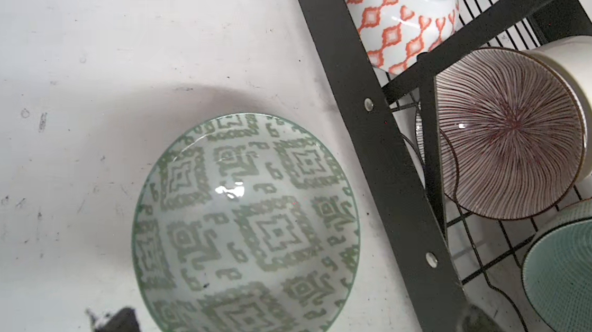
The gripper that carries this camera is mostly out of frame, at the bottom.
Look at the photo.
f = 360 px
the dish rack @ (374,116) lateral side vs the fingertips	right
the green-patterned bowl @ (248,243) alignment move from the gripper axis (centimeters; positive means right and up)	[-2.9, -7.9]
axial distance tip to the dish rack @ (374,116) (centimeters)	14.3
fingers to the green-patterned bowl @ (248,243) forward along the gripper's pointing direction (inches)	4.2
